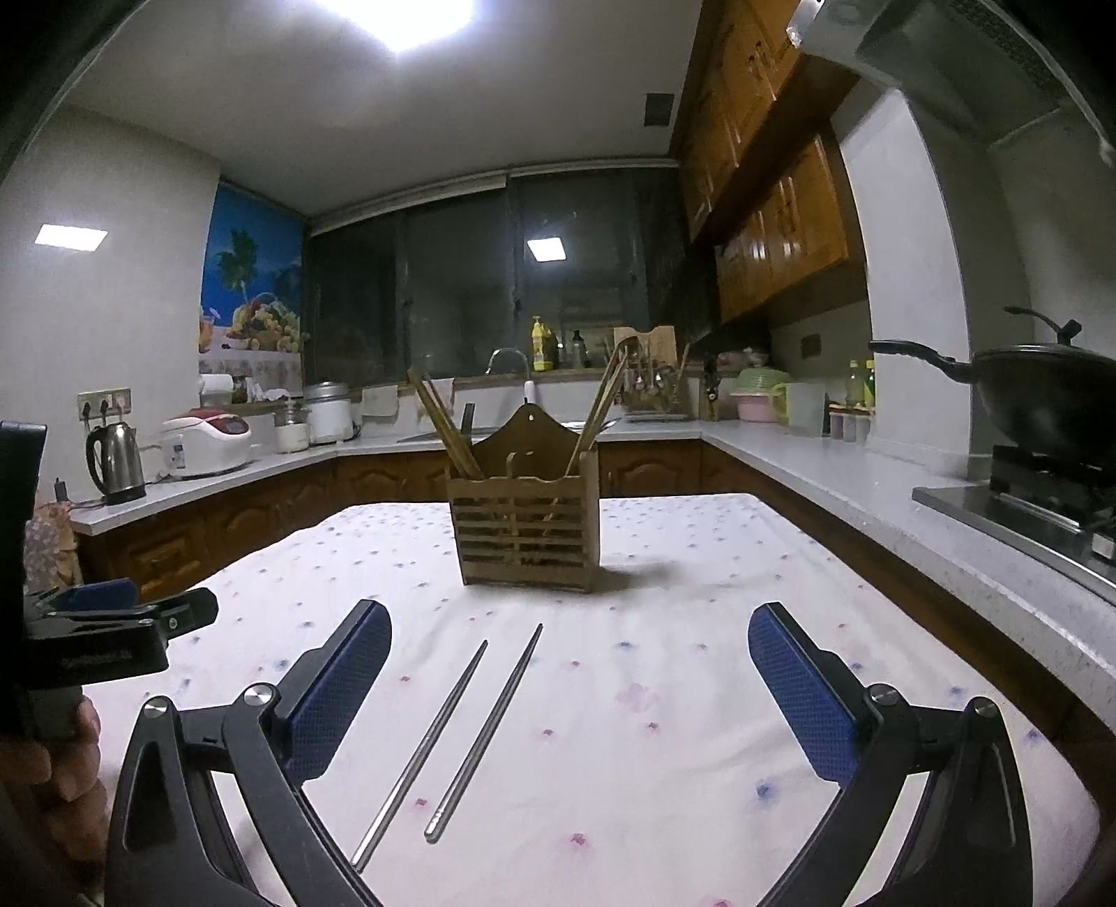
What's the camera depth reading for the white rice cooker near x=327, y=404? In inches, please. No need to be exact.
70 in
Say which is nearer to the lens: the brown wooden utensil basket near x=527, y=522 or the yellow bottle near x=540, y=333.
the brown wooden utensil basket
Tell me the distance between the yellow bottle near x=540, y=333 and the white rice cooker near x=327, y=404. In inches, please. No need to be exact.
42 in
